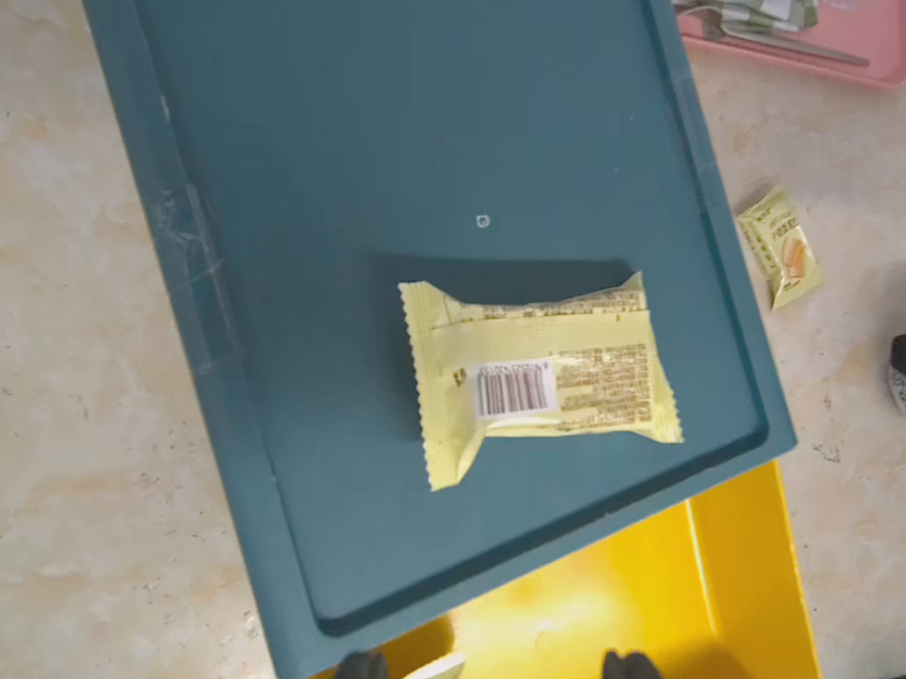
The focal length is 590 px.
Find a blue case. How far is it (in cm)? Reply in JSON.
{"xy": [384, 70], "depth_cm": 18.4}
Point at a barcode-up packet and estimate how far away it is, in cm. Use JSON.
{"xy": [556, 369], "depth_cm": 17.7}
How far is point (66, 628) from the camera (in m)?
0.335
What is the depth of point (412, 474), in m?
0.179
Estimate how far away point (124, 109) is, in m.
0.161
